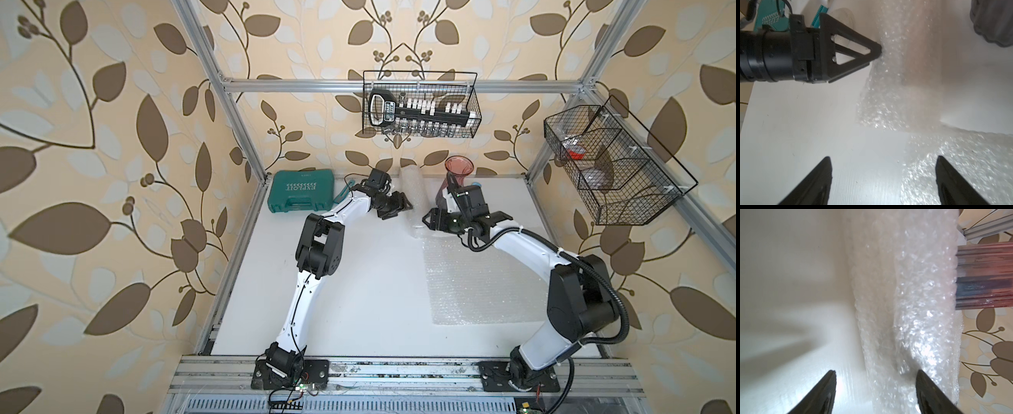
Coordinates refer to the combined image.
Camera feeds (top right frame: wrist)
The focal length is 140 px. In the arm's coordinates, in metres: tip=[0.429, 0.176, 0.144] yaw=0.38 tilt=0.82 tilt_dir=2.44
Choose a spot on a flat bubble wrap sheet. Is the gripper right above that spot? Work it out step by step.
Flat bubble wrap sheet: pixel (999, 168)
Going straight down, the gripper lands at: (919, 142)
Error right in the picture ≈ 0.092 m
Error up in the picture ≈ -0.022 m
Picture right, in the arm's axes = (cos(yaw), sin(yaw)) = (cos(0.38), sin(0.38)) = (0.929, 0.371)
Picture up, in the arm's axes = (-sin(yaw), cos(yaw)) = (-0.371, 0.929)
Move = error right × picture right + error up × picture up = 0.092 × (0.929, 0.371) + (-0.022) × (-0.371, 0.929) = (0.094, 0.014) m
Target = tip + move = (0.429, 0.176) + (0.094, 0.014) = (0.523, 0.190) m
Distance to move = √(0.094² + 0.014²) = 0.095 m
Lined up (within 0.02 m)? 0.095 ≥ 0.02, so no
